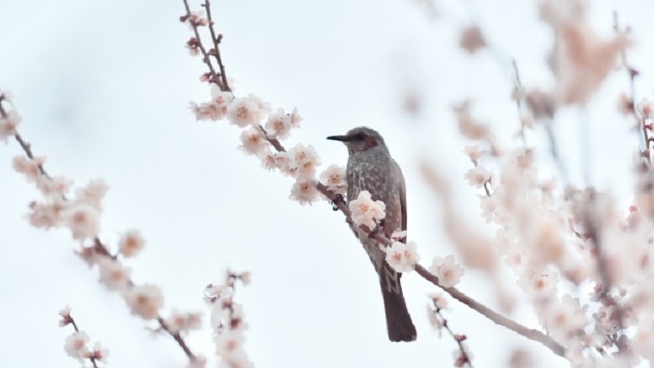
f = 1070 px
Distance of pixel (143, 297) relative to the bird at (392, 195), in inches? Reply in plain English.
The vector from the bird at (392, 195) to pixel (143, 297) has a length of 24 inches.
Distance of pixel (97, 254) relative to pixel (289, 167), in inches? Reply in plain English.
The vector from pixel (289, 167) to pixel (97, 254) has a length of 9 inches.
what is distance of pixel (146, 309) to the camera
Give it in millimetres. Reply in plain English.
Pixel (146, 309) sits 719 millimetres from the camera.
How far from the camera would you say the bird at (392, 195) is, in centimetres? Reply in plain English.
From the lens, the bird at (392, 195) is about 128 centimetres away.
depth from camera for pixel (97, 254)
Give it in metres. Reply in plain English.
Seen from the camera, pixel (97, 254) lies at a depth of 0.72 metres.
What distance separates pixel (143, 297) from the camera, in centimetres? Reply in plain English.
The camera sees pixel (143, 297) at a depth of 72 centimetres.
